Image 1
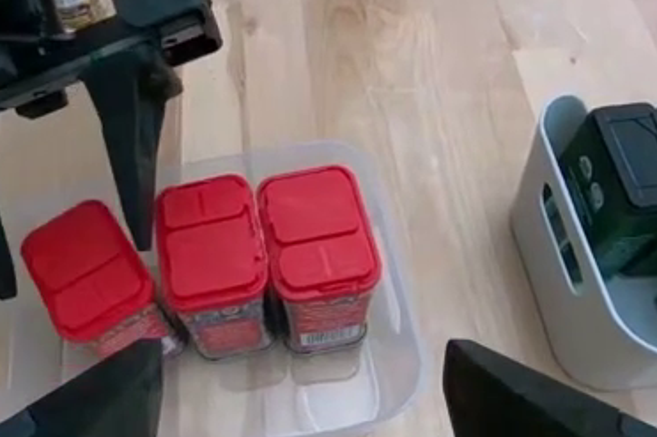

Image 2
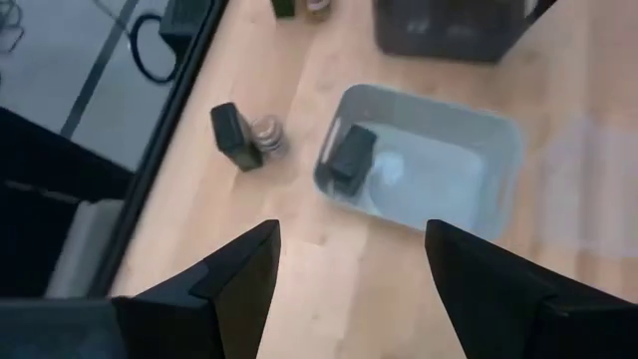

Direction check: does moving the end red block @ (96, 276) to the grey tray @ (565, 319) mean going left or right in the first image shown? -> right
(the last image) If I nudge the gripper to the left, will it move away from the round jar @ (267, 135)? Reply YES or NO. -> NO
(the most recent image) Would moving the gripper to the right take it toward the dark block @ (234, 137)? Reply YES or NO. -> NO
